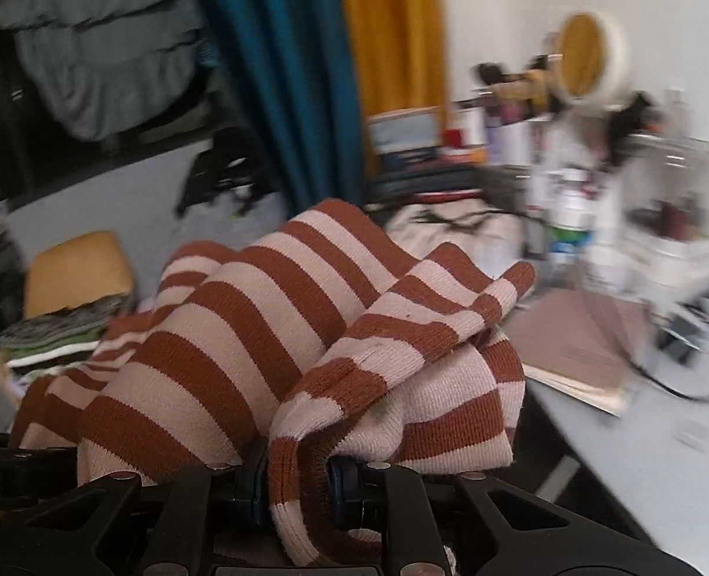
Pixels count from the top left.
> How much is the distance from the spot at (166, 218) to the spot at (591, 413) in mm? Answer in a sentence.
The spot at (166, 218) and the spot at (591, 413) sit about 2282 mm from each other.
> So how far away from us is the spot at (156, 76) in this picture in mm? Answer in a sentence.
The depth of the spot at (156, 76) is 1887 mm.
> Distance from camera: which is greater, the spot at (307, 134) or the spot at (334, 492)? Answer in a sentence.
For the spot at (307, 134) versus the spot at (334, 492), the deeper object is the spot at (307, 134).
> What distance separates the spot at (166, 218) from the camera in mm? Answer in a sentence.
Seen from the camera, the spot at (166, 218) lies at a depth of 2231 mm.
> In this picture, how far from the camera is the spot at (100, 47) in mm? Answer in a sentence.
Seen from the camera, the spot at (100, 47) lies at a depth of 1736 mm.
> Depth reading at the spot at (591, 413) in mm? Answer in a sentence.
The spot at (591, 413) lies at roughly 424 mm from the camera.
